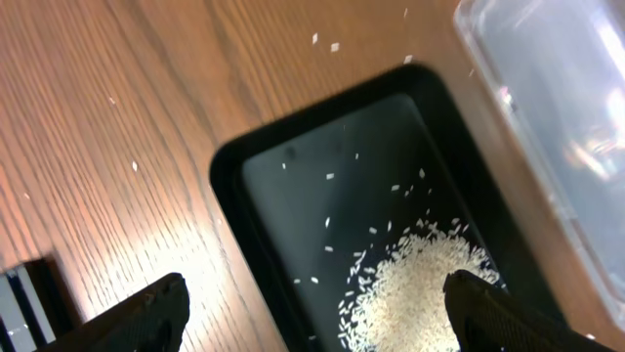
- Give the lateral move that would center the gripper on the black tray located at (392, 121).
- Right: 6.5 centimeters
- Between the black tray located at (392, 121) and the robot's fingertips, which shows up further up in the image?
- The black tray located at (392, 121)
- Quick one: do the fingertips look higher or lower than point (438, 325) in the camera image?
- Higher
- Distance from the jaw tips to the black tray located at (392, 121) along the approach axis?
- 19.0 centimeters
